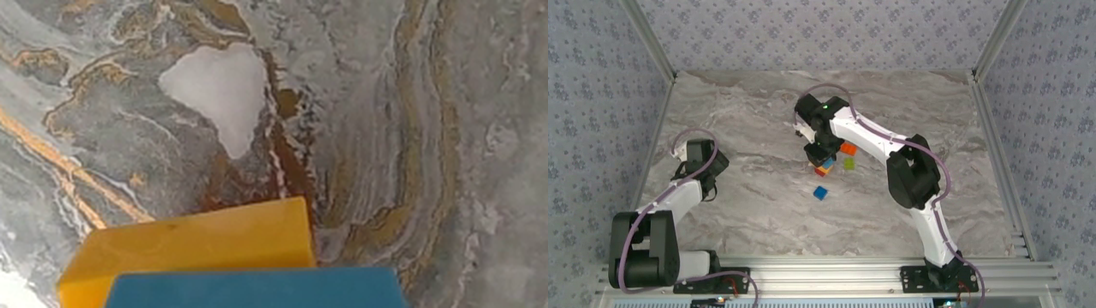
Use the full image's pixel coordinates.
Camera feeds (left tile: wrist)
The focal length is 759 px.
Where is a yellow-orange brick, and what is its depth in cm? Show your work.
Location: (188, 254)
Endpoints: (61, 307), (307, 206)
Size in the image = √((307 − 61)² + (307 − 206)²) = 266 px
Real size ≈ 3.7 cm
Distance from the camera = focal length × real size ÷ size in the image = 759 × 3.7 ÷ 266 = 10.6 cm
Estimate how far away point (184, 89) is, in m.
0.14
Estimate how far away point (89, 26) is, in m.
0.14
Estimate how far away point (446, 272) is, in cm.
15.2
